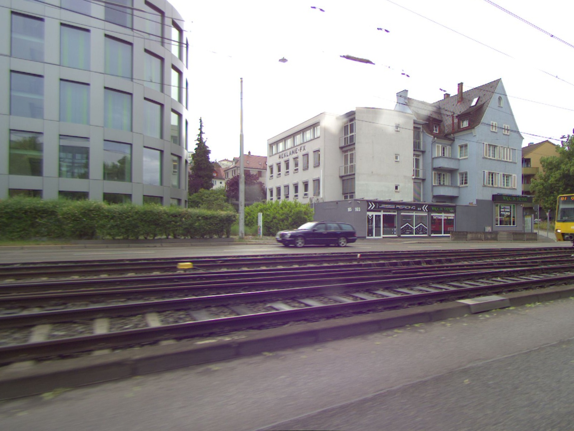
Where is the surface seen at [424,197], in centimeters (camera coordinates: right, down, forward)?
(1582, -205, 3986)

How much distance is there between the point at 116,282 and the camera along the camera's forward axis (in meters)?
7.95

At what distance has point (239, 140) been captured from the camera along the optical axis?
81.0 feet

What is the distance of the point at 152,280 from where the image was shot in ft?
26.8

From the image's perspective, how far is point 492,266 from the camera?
10.2m

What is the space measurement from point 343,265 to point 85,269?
7287 mm

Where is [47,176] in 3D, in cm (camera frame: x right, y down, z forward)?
(-1524, -236, 2348)

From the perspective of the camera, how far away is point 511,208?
41350mm

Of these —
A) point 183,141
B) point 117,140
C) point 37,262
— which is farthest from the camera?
point 183,141

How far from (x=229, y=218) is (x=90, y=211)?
22.5 ft

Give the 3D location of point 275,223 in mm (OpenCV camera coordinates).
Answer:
(-936, 692, 30333)

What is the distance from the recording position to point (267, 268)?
32.6ft

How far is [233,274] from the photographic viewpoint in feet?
28.7

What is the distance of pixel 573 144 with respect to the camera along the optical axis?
52.3m

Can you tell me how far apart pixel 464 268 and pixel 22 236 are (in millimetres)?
19571

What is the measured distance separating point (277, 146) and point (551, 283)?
138 ft

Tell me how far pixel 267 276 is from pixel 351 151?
30.8m

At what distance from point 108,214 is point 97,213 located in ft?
1.68

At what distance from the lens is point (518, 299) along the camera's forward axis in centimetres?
623

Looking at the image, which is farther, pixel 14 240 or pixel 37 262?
pixel 14 240

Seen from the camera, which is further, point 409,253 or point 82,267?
point 409,253

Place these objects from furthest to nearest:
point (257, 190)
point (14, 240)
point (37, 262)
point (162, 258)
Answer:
point (257, 190)
point (14, 240)
point (162, 258)
point (37, 262)

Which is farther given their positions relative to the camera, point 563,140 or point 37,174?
point 563,140
